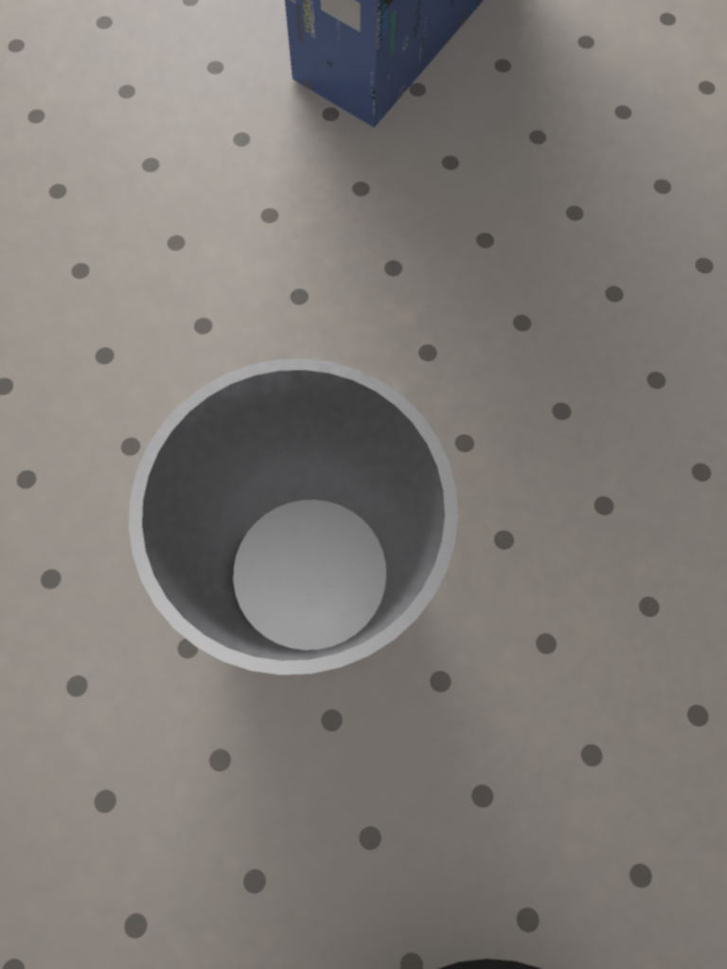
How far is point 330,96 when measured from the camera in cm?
32.6

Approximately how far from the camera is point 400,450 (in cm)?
22.5

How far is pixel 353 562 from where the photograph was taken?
273mm

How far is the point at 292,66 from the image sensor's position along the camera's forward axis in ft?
1.07

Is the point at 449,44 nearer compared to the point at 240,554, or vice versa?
the point at 240,554

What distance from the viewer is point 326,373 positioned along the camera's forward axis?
214mm

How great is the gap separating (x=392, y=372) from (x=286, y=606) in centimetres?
8.6

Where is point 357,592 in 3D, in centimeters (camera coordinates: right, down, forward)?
(-0.2, 3.3, 27.0)

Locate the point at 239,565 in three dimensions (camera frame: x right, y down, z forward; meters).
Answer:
(-0.038, 0.025, 0.272)

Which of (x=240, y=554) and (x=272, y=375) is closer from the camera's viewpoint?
(x=272, y=375)

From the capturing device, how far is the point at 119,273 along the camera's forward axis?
30.7 centimetres

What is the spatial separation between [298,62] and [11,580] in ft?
0.68

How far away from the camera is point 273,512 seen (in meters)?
0.28

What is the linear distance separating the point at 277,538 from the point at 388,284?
3.87 inches

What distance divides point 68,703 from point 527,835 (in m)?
0.14

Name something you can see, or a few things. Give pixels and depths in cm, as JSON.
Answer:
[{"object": "cup", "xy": [292, 517], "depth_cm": 27.7}]

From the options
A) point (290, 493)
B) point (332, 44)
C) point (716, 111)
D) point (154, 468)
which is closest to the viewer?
point (154, 468)

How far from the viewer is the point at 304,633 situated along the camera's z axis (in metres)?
0.27
